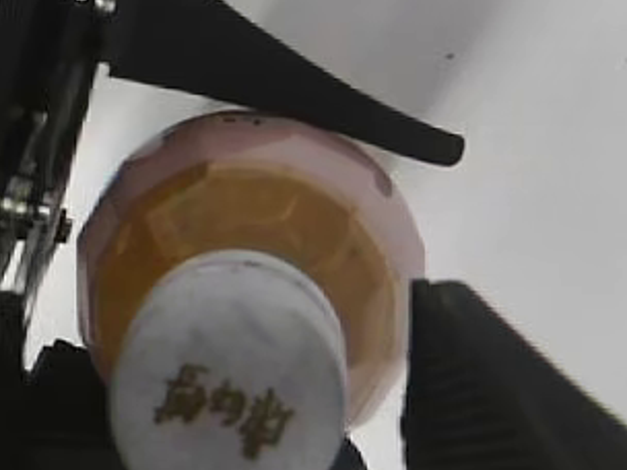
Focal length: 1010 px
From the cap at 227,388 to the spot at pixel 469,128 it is 22 cm.
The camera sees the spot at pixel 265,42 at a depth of 18 cm.
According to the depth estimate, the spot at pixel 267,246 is 16 cm from the camera.
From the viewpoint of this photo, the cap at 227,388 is 12 cm away.
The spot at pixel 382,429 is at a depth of 35 cm.
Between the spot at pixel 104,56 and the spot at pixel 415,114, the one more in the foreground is the spot at pixel 104,56.
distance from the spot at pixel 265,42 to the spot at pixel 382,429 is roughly 20 cm
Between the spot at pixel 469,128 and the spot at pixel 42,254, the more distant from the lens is the spot at pixel 469,128.
